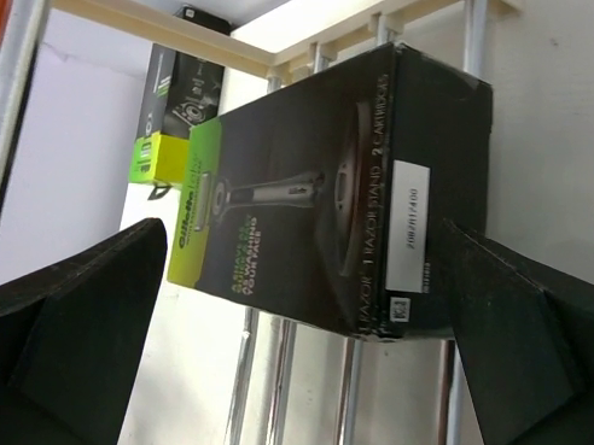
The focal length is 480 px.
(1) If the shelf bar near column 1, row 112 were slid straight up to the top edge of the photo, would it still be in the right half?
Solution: No.
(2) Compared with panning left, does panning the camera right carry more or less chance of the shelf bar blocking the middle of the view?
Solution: Less.
